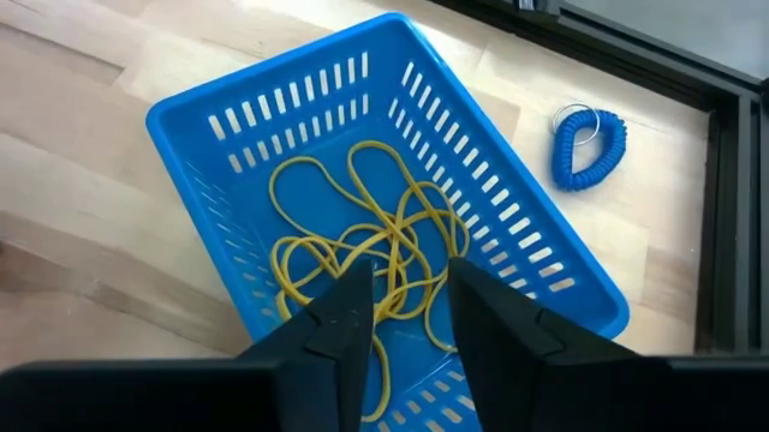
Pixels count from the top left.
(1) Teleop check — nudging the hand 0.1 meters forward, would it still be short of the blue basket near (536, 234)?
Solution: no
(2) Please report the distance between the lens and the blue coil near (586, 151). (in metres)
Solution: 0.223 meters
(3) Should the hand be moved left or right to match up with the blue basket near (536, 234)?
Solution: right
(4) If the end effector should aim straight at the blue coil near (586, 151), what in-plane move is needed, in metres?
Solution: 0.106 meters right; 0.010 meters up
